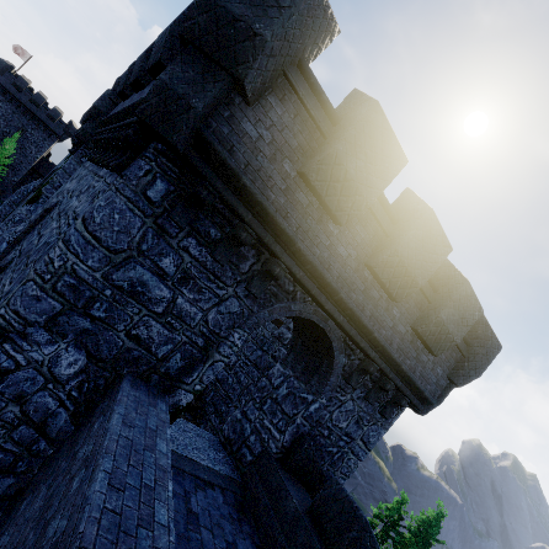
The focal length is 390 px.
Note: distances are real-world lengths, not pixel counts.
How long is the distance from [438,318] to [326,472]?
5372 millimetres

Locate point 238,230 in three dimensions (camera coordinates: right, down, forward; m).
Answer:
(-0.62, -0.75, 7.33)

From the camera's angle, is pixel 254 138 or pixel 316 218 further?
pixel 316 218

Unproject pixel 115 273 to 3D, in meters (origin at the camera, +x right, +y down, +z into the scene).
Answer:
(-2.63, 0.03, 6.91)

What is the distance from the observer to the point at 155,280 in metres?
7.22

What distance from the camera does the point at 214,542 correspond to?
6.37 meters

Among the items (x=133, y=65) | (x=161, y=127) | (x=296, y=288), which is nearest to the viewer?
(x=161, y=127)

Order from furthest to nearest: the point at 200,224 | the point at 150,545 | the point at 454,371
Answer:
the point at 454,371
the point at 200,224
the point at 150,545

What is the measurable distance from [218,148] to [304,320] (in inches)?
203

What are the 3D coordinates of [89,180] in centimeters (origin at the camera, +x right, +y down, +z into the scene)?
(-438, -218, 1022)

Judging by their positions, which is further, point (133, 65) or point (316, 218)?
point (133, 65)

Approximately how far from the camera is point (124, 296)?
23.2 feet

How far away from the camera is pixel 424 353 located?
1037cm

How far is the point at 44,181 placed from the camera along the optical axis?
86.3 ft

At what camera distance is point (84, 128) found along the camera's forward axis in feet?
77.6

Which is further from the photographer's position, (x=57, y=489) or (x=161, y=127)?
(x=161, y=127)

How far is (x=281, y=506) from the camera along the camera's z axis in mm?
7686

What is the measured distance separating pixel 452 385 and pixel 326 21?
9.76 meters

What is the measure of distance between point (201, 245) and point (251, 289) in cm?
129

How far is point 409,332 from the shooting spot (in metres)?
9.86

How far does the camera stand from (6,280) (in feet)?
26.5

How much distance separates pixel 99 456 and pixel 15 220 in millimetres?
22365

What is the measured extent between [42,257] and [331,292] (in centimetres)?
531
